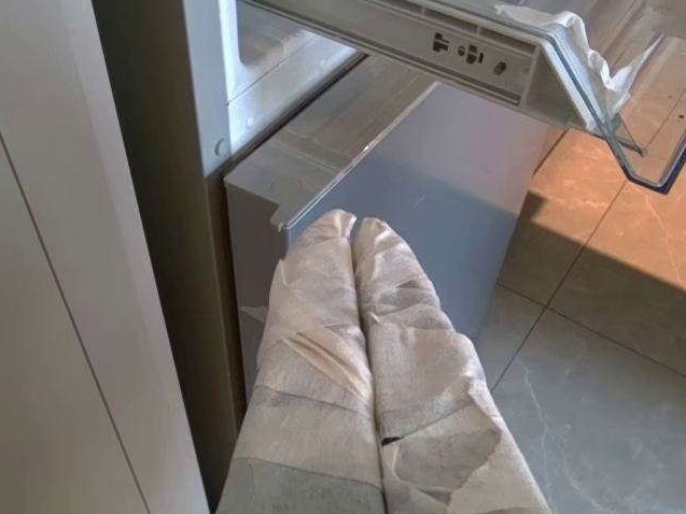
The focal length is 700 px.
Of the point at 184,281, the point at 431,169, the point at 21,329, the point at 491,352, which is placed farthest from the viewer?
the point at 491,352

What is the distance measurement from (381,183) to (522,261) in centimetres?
102.9

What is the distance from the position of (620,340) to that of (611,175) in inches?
18.42

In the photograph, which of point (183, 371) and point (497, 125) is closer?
point (183, 371)

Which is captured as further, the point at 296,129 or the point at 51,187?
the point at 296,129

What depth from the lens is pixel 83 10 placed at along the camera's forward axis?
0.320 m

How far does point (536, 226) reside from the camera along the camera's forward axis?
155.5 cm

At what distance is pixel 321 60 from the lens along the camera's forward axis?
19.67 inches

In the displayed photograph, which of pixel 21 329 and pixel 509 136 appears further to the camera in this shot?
pixel 509 136

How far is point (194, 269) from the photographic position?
0.502 m

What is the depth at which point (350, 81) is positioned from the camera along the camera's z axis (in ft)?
1.707

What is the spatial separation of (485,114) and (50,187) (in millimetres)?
448

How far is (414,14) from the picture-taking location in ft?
1.233

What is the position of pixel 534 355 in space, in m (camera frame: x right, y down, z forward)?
(0.348, 0.182, 1.332)

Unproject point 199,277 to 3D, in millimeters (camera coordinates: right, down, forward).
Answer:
(-106, 15, 508)

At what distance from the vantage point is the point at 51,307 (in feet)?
1.281

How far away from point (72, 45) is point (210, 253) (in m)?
0.188

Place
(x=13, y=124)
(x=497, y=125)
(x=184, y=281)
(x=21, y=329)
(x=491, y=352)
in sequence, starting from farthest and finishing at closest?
(x=491, y=352)
(x=497, y=125)
(x=184, y=281)
(x=21, y=329)
(x=13, y=124)

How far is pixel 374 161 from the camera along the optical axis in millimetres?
486

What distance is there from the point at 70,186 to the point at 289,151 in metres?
0.147

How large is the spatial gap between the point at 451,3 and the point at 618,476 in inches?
40.67

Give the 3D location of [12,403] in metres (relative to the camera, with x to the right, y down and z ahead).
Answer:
(-0.195, 0.086, 0.399)

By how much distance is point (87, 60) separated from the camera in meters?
0.337
